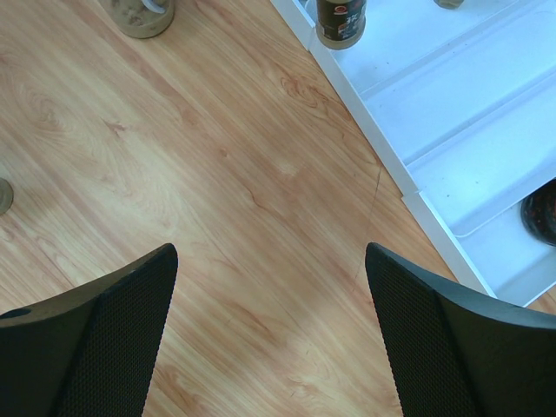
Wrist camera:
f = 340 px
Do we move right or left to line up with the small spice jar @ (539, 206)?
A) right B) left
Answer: A
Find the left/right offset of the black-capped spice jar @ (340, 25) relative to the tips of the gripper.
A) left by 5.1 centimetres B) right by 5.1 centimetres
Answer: B
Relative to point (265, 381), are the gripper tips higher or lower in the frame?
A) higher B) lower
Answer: A
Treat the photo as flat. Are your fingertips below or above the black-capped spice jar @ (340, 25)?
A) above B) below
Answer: B
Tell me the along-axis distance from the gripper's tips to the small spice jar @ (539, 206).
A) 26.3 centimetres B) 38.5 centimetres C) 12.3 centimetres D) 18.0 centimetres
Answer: C
